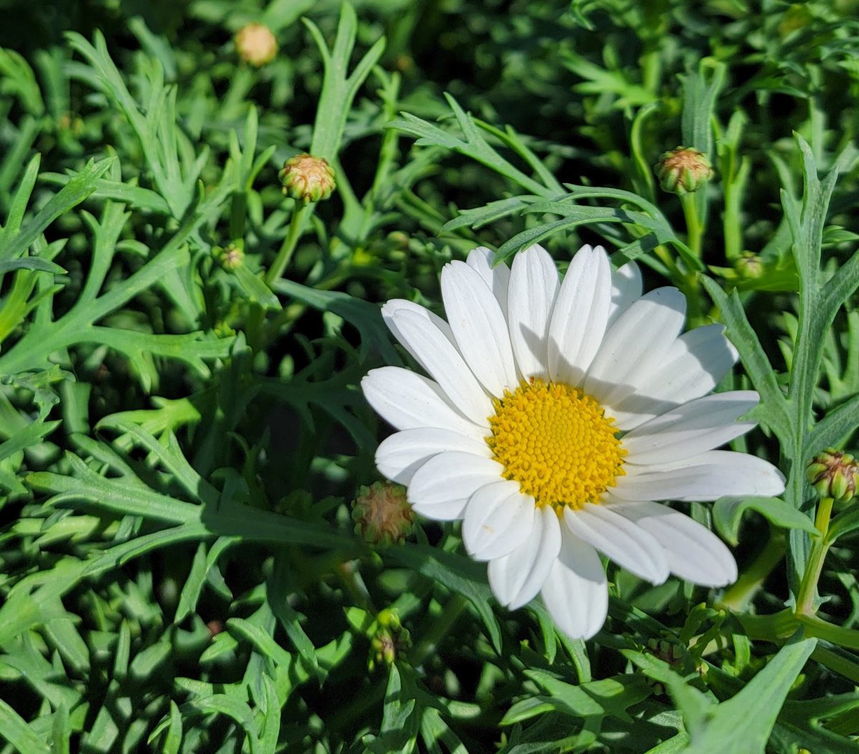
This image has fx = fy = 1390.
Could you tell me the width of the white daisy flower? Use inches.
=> 1.9
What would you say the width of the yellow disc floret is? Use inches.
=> 0.5
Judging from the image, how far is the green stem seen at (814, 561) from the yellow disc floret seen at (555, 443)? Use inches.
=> 1.2
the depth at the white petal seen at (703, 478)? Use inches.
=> 5.5
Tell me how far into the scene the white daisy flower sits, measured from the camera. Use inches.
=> 6.1
